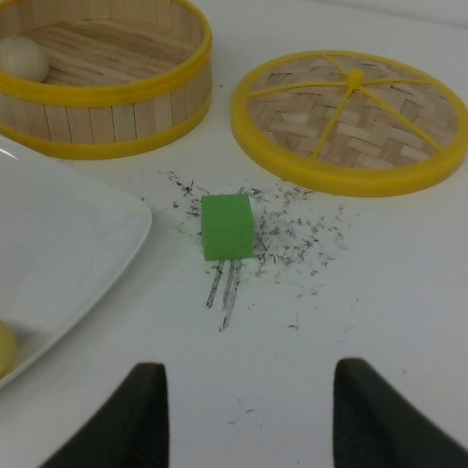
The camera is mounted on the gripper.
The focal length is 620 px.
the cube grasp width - 3.6 cm
